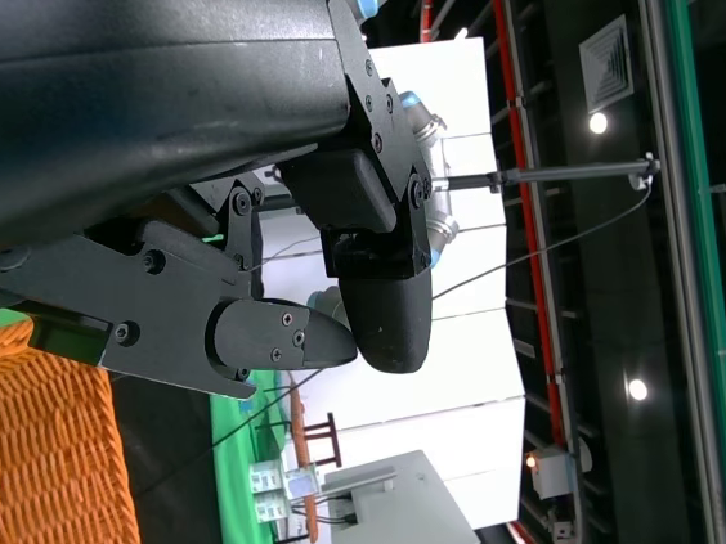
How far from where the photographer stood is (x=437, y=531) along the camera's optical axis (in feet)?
4.14

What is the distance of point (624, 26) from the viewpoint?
8.497 feet

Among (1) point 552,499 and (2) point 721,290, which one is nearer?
(2) point 721,290

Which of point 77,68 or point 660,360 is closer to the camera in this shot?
point 77,68

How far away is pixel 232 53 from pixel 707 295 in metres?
2.87

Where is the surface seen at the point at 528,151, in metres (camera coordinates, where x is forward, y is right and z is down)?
(3.663, 1.205, -0.883)

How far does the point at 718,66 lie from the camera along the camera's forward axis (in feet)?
7.85

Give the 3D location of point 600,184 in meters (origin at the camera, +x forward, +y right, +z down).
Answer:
(3.104, 1.469, -0.542)

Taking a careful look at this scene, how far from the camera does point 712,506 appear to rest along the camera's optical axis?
8.394 feet

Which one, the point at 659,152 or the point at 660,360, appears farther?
the point at 660,360

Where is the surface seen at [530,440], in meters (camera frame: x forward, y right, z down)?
(4.618, 1.536, 1.542)

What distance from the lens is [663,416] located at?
3.07 meters

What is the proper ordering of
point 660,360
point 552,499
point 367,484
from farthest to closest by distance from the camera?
1. point 552,499
2. point 660,360
3. point 367,484

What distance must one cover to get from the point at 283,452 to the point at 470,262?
125.0 cm

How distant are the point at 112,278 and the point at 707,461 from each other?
3.17m

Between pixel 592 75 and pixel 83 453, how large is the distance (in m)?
3.23

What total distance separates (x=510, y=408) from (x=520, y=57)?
2520mm

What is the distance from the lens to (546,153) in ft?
12.07

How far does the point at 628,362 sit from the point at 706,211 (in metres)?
1.27

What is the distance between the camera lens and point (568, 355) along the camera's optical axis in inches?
154.08

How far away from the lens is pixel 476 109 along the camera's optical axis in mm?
2038

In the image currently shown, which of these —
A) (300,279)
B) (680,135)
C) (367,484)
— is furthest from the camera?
(680,135)

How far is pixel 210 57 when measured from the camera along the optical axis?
7.8 centimetres
